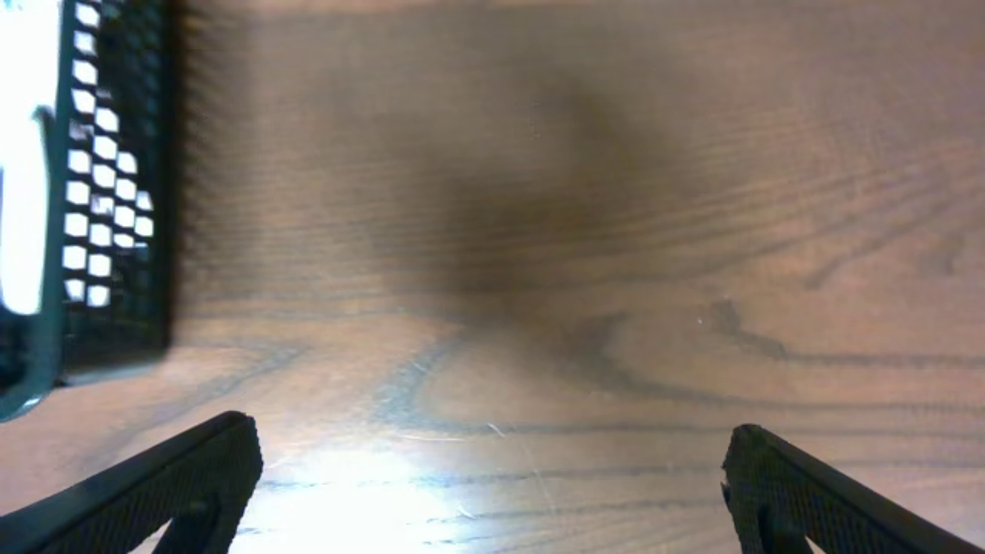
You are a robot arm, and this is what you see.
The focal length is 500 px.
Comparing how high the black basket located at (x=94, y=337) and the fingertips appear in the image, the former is higher.
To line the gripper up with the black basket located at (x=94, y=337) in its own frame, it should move 6.5 in left and 1.5 in down.
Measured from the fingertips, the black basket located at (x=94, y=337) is 7.8 in away.
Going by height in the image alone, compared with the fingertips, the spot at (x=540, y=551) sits lower.
